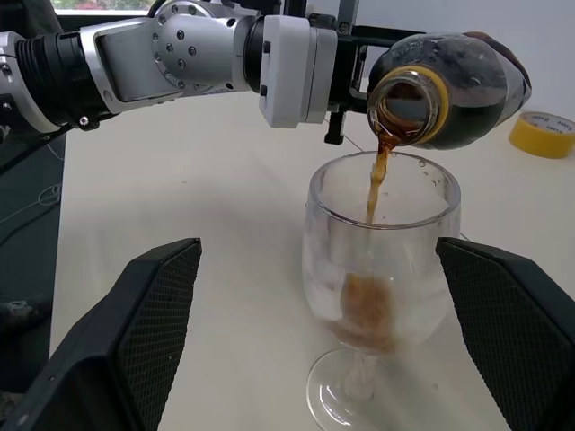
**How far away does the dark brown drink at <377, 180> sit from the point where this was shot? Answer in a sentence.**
The distance between the lens and the dark brown drink at <377, 180> is 6.8 in.

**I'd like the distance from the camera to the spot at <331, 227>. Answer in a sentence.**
The distance between the camera and the spot at <331, 227> comes out to 6.2 in.

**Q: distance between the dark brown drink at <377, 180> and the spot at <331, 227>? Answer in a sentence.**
Going straight from the dark brown drink at <377, 180> to the spot at <331, 227> covers 1.5 in.

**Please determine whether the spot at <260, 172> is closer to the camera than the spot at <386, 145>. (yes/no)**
No

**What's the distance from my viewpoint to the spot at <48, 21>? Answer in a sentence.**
The depth of the spot at <48, 21> is 41.5 in.

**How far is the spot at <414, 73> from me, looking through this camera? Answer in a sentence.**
The spot at <414, 73> sits 5.4 in from the camera.

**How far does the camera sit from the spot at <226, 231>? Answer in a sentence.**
The estimated depth of the spot at <226, 231> from the camera is 14.1 in.

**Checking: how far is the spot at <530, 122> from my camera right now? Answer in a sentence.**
The z-distance from the camera to the spot at <530, 122> is 20.5 in.

